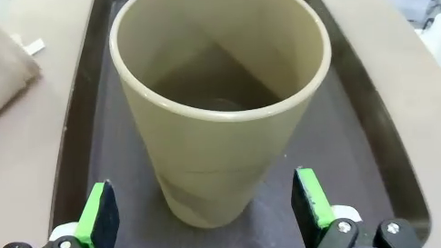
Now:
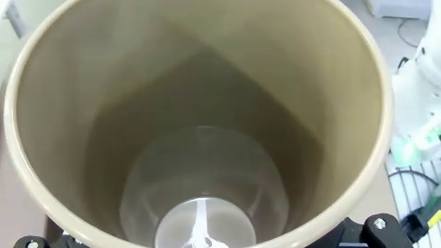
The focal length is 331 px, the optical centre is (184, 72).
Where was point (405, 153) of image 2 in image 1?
out of view
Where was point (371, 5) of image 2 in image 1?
hidden
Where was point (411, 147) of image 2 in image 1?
out of view
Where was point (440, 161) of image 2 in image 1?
out of view
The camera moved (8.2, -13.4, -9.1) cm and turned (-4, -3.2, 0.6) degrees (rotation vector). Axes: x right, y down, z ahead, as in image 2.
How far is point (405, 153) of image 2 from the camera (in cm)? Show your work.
In image 1: out of view, so can't triangulate
Estimated depth ≈ 53.5 cm
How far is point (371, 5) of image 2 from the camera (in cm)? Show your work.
In image 1: hidden, so can't triangulate
Estimated depth ≈ 193.9 cm
